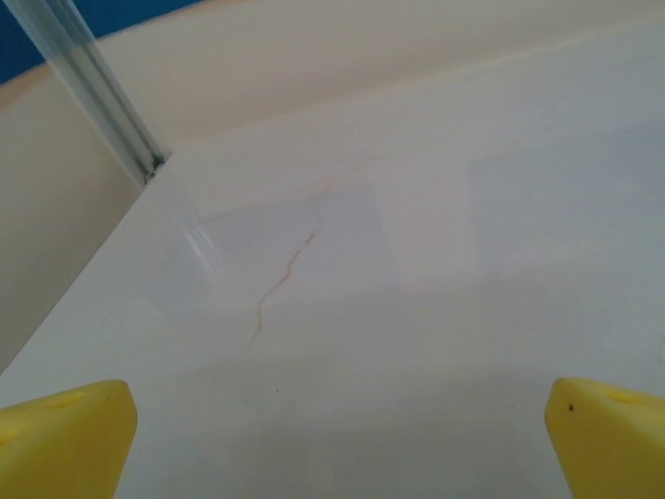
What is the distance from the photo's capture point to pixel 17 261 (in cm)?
36.1

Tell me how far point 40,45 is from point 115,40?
0.072 meters

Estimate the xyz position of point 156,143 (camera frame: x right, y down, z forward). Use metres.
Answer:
(-0.230, -0.136, 0.528)

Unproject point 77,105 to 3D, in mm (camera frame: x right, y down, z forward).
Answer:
(-286, -160, 452)

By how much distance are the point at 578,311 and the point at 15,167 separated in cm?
45.7

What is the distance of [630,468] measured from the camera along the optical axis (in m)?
0.069

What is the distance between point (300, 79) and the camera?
18.04 inches

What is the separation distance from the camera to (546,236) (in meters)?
0.216

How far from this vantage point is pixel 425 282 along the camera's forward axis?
0.711ft

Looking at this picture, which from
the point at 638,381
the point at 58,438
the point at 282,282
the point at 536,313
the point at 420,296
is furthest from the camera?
the point at 282,282

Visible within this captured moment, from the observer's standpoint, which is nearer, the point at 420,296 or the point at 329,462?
the point at 329,462

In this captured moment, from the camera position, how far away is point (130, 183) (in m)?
0.513

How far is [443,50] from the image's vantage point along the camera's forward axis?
42.6 centimetres

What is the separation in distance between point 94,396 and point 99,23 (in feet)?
1.602

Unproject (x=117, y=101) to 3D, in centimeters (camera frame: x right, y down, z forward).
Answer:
(-25.5, -17.5, 48.1)

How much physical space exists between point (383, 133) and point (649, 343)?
0.257 m

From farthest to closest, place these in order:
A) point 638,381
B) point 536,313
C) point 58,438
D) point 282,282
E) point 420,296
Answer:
point 282,282
point 420,296
point 536,313
point 638,381
point 58,438

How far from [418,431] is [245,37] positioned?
42.4 cm

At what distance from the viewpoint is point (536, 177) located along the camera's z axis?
254 mm

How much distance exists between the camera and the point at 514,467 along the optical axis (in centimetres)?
14.1

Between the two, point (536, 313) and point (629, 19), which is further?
point (629, 19)

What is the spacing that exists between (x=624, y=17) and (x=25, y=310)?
617 mm

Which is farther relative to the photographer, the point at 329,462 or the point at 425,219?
the point at 425,219
